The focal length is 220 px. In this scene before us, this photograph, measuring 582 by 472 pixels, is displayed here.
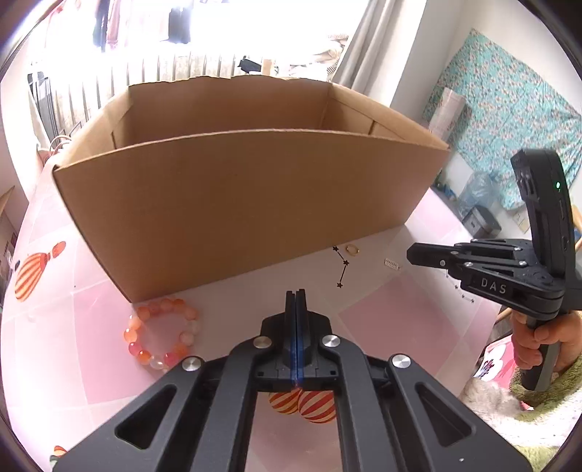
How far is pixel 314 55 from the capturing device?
1.212 meters

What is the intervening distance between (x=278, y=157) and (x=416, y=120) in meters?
1.846

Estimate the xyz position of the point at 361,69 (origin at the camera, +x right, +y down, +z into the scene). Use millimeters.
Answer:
(463, -1153, 1081)

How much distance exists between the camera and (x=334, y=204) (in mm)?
142

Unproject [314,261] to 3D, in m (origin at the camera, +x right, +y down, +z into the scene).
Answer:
(0.020, 0.014, 0.182)

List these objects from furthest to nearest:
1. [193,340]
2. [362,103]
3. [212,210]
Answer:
[362,103] → [193,340] → [212,210]

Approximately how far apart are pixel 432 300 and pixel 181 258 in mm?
211

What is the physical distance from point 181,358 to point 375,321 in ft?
0.453

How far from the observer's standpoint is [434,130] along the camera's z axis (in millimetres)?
1212

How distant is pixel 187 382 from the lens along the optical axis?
0.053 m

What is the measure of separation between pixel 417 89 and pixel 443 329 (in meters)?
1.674

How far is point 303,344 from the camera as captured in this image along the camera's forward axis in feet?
0.242

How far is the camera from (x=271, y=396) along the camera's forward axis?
10.9cm

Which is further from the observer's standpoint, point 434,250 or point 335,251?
point 335,251

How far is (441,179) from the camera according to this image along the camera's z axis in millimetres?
1428

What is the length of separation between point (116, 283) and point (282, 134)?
123 mm

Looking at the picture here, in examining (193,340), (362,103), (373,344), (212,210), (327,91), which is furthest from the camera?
(327,91)

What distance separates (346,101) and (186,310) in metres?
0.310

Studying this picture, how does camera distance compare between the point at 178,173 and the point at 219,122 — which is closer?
the point at 178,173

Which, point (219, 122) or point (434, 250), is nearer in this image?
point (434, 250)

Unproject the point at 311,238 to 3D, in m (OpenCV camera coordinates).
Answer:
(0.015, -0.005, 0.165)

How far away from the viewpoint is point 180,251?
0.110 m

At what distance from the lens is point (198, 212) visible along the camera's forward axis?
3.82 inches
